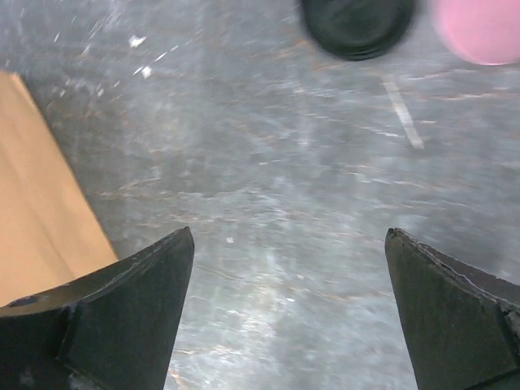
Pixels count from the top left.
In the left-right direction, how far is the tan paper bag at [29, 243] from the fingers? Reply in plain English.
Measured sideways from the fingers, the position of the tan paper bag at [29, 243] is 16.8 cm left.
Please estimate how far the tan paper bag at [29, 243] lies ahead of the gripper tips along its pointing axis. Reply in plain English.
The tan paper bag at [29, 243] lies ahead of the gripper tips, along the gripper axis, by 3.7 cm.
